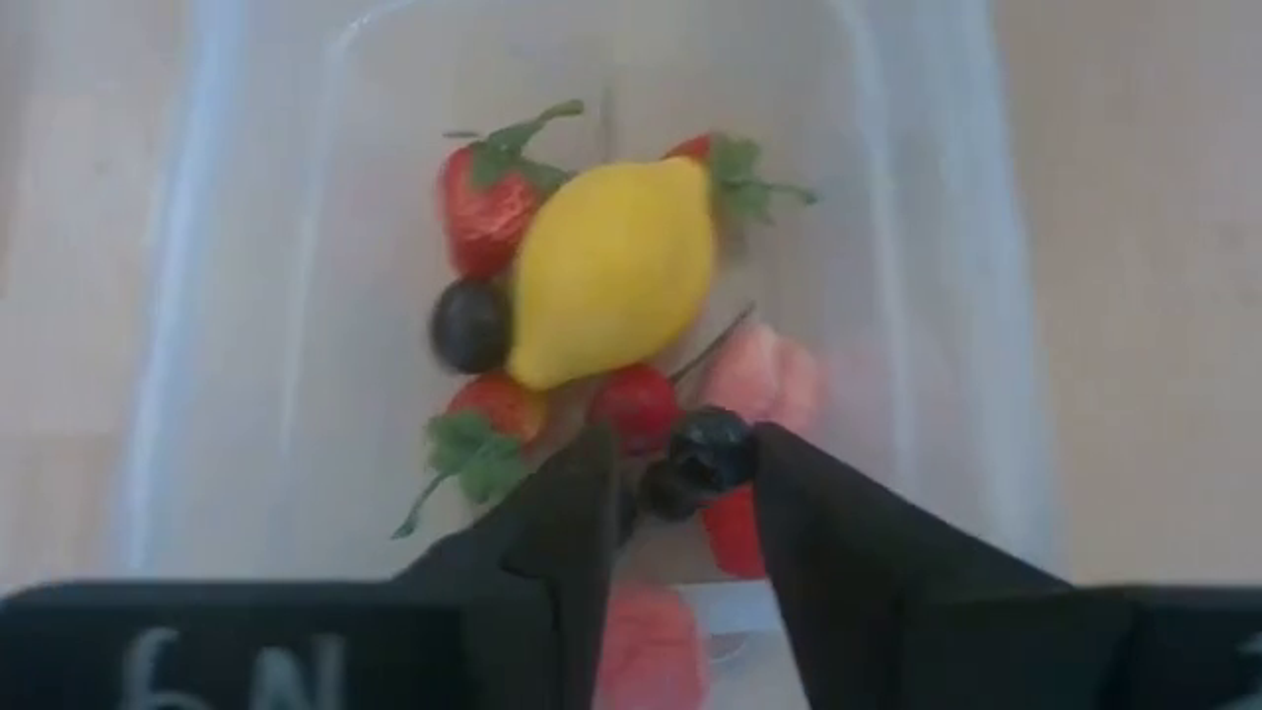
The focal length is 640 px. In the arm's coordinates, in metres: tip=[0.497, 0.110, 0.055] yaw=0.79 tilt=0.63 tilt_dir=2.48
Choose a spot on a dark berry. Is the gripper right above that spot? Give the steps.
Dark berry: at (704, 452)
Spot straight below the gripper: (693, 464)
Error right in the picture ≈ 0.002 m
Error up in the picture ≈ 0.002 m
Picture right, in the arm's axes = (cos(yaw), sin(yaw)) = (cos(0.79), sin(0.79)) = (0.704, 0.710)
Picture up, in the arm's axes = (-sin(yaw), cos(yaw)) = (-0.710, 0.704)
Move = error right × picture right + error up × picture up = 0.002 × (0.704, 0.710) + 0.002 × (-0.710, 0.704) = (0.000, 0.003) m
New position = tip + move = (0.497, 0.110) + (0.000, 0.003) = (0.497, 0.113) m
Length of the move = √(0.000² + 0.003²) = 0.003 m
Lined up (within 0.02 m)? 0.003 < 0.02, so yes
